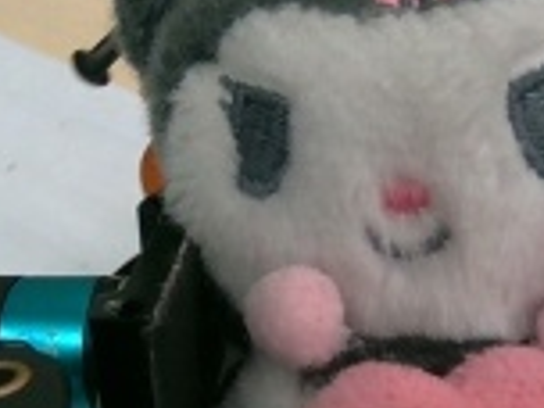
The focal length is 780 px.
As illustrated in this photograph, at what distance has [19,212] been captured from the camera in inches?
14.57

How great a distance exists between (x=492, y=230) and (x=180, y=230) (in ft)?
0.12

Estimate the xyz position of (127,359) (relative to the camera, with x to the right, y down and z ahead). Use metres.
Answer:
(-0.014, 0.015, 0.078)

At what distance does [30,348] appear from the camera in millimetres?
75

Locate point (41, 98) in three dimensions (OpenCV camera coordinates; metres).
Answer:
(-0.118, -0.054, 0.407)

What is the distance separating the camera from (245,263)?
0.08 metres

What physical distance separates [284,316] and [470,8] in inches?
1.43

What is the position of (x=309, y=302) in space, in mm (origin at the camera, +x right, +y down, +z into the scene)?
(4, 10, 76)

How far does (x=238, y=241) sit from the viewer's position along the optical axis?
0.08m

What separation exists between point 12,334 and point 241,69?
36 millimetres

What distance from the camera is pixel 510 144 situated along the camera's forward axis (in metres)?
0.08

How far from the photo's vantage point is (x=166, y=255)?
8.7cm

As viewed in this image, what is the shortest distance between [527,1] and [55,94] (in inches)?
14.16

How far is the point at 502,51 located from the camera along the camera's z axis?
3.01 inches

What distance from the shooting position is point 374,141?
77mm

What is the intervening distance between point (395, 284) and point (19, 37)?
0.41 meters

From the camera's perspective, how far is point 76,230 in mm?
362
